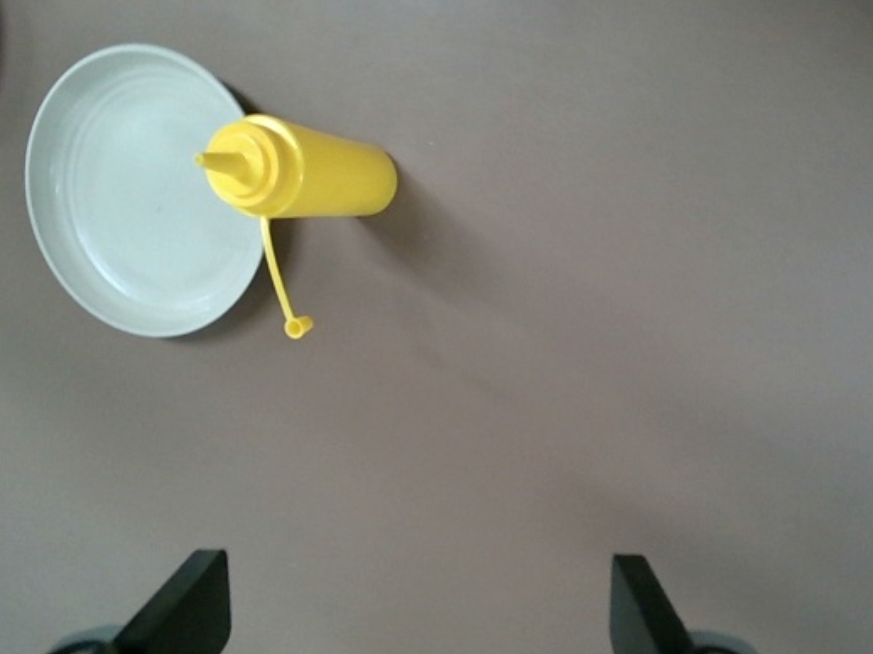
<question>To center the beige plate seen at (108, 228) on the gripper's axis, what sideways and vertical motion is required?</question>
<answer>25 centimeters to the left, 10 centimeters up</answer>
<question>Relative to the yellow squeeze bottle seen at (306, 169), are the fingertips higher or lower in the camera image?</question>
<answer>lower</answer>
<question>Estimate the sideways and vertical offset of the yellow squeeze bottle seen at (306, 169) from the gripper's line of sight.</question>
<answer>6 centimeters to the left, 12 centimeters up</answer>
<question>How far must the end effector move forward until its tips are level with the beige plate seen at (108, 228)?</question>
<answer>33 centimeters</answer>
